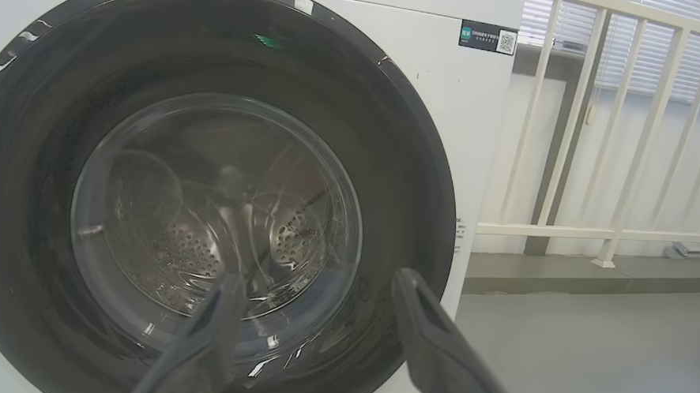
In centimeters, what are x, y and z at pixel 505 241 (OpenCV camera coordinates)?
(65.7, 19.3, 168.8)

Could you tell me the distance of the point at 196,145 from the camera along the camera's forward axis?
384mm

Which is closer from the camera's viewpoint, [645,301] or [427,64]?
[427,64]

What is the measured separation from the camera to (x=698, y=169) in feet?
5.516

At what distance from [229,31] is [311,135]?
11.7cm

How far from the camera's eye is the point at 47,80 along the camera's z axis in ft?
0.966

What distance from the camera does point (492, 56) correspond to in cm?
42.5

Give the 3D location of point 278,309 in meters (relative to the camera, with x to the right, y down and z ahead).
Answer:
(-0.088, 0.141, 0.465)

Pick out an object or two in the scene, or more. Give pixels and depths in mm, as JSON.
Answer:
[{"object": "door", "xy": [10, 181], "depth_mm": 306}]

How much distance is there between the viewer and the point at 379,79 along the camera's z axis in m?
0.351

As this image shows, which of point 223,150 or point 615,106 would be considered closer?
point 223,150

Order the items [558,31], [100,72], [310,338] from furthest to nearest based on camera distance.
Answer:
[558,31] → [310,338] → [100,72]

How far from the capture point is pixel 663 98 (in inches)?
58.65

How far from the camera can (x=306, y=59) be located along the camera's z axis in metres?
0.340

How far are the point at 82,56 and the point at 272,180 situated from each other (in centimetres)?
20.3

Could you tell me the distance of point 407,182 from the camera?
1.283ft

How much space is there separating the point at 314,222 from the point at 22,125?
0.287 m

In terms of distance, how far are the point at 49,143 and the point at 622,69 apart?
1756 mm
